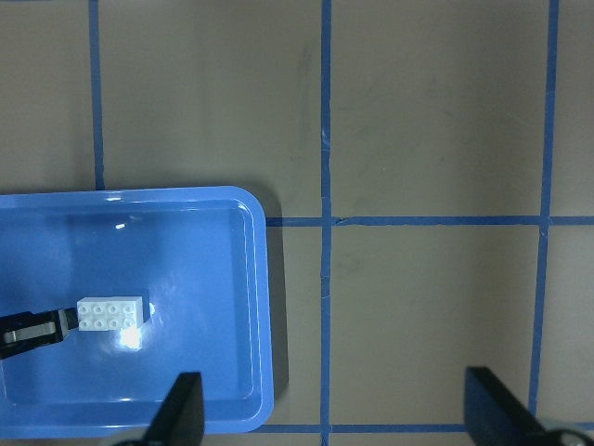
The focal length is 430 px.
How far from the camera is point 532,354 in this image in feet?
1.592

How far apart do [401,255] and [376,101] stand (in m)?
0.168

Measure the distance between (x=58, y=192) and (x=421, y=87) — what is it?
0.405 metres

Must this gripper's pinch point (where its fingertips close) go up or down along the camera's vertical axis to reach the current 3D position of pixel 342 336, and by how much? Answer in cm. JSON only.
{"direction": "down", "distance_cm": 7.0}

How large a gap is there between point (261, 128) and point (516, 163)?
275 mm

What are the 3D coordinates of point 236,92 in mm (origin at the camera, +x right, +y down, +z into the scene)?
(-66, -138, 455)

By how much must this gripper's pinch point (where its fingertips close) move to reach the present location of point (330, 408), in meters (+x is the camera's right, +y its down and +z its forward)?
(0.025, 0.154, 0.332)

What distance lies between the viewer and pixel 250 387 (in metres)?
0.488

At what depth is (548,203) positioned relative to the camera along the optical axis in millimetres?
466

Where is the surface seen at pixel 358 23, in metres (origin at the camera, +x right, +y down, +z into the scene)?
(0.062, -0.206, 0.447)

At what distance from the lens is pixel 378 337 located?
1.586 feet

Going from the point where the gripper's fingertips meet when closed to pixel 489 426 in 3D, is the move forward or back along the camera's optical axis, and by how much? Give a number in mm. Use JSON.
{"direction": "back", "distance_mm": 34}

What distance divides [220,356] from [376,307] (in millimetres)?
183

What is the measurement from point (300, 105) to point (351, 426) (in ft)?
1.197

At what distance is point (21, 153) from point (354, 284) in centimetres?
38.7

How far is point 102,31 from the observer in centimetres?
44.9

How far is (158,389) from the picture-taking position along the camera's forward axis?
19.30 inches

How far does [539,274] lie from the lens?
1.559 ft

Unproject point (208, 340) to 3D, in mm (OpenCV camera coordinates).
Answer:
(-101, 131, 483)

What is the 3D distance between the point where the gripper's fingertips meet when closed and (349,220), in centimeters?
31.8

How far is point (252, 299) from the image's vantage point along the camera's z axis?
466mm

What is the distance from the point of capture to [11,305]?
1.577 feet

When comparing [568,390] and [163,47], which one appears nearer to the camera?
[163,47]
